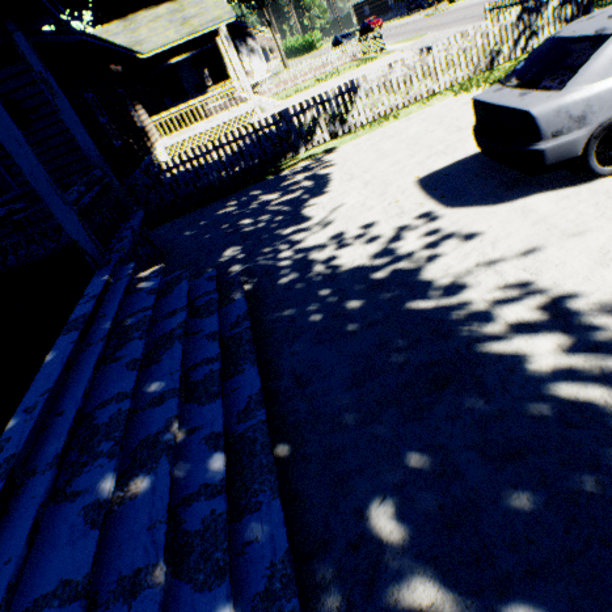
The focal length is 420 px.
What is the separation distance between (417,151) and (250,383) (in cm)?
628

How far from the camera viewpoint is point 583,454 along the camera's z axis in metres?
2.61

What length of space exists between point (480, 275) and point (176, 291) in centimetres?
372

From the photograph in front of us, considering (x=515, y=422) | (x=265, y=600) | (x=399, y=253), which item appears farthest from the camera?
(x=399, y=253)

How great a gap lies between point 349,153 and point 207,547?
8950 mm

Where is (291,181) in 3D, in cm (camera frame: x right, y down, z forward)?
(-33, -299, 975)

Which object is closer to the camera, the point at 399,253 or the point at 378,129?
the point at 399,253

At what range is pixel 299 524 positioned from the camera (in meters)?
3.01

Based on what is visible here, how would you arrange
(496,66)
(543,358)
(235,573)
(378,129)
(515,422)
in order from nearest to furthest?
(235,573)
(515,422)
(543,358)
(378,129)
(496,66)

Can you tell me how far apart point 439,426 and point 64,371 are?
3.19 meters

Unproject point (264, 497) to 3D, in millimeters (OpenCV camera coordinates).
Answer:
(-284, 1312, 3080)

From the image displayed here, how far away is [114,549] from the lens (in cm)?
273

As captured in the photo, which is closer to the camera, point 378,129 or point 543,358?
point 543,358

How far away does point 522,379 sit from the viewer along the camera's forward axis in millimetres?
3184

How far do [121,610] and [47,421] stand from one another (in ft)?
5.18

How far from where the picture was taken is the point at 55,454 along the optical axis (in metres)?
3.02

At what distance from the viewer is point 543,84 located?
4.70 metres

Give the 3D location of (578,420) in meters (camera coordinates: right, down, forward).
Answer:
(1.81, 0.74, 2.78)

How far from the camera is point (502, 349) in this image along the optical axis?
3.48 m

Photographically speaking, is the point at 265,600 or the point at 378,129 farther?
the point at 378,129

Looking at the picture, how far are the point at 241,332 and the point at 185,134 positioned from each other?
17.8 m

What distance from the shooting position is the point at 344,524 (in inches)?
114

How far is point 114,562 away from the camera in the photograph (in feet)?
8.71
